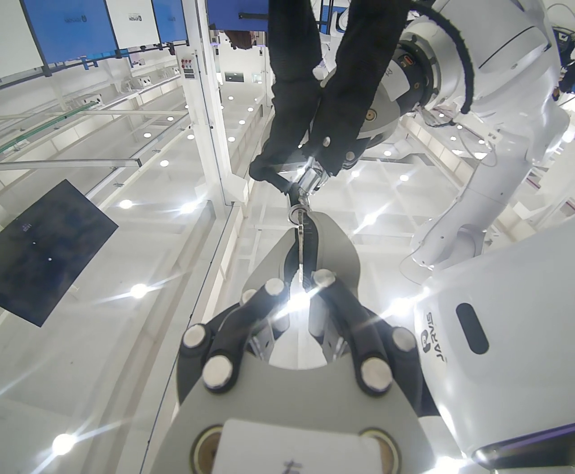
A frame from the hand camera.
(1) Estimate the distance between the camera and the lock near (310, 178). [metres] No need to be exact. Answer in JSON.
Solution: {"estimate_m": 0.2}
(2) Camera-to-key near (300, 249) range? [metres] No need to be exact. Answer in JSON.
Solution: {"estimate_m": 0.1}
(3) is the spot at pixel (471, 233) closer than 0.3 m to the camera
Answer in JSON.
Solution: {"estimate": false}
